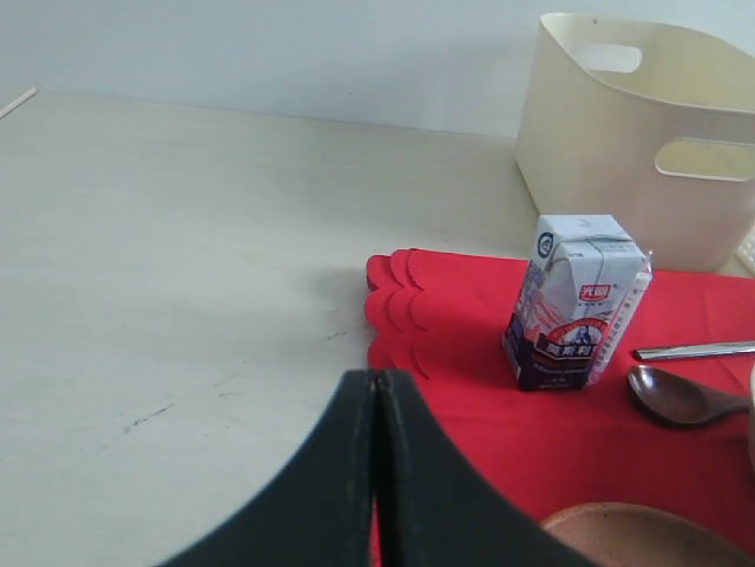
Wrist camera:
How wide is the milk carton, for grasping purposes? Tell me briefly. Roughly 5.3 centimeters.
Please compute the straight-line distance between the milk carton @ (585, 262) and the wooden plate @ (615, 534). Answer in a sentence. That's roughly 12.9 centimeters.
The milk carton length? Tell me briefly. Probably 10.6 centimeters.
Next: the wooden plate or the spoon, which is closer to the camera? Tell me briefly. Going with the wooden plate.
